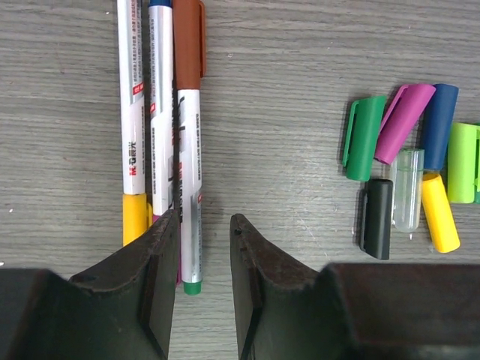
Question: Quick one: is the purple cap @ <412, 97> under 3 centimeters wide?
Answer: yes

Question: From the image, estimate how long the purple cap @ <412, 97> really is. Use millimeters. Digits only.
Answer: 40

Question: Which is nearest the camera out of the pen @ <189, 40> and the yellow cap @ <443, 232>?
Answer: pen

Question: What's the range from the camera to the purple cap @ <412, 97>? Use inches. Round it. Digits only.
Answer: 6

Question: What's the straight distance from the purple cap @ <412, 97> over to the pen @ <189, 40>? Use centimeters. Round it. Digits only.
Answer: 11

